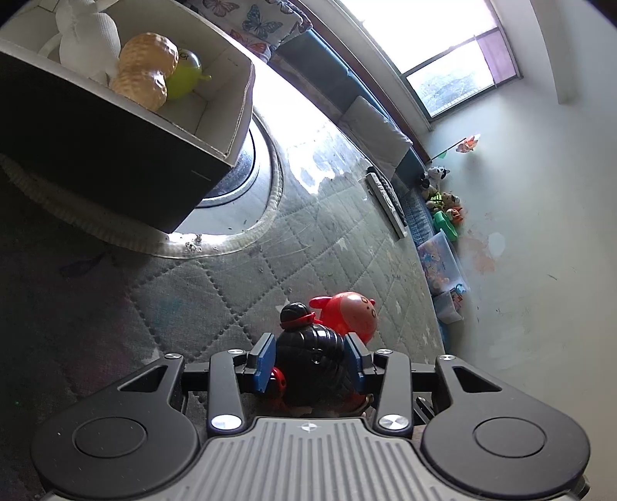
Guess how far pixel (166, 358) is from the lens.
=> Roughly 8.9 cm.
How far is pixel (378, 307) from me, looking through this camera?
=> I'd say 36.7 cm.
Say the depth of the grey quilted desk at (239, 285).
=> Somewhere near 20.1 cm.
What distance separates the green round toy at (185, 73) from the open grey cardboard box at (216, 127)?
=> My estimate is 6.6 cm.
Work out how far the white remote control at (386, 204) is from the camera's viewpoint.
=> 58.7 cm from the camera.
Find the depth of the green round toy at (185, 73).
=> It's about 17.6 cm away.
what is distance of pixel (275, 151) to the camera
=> About 32.9 cm.
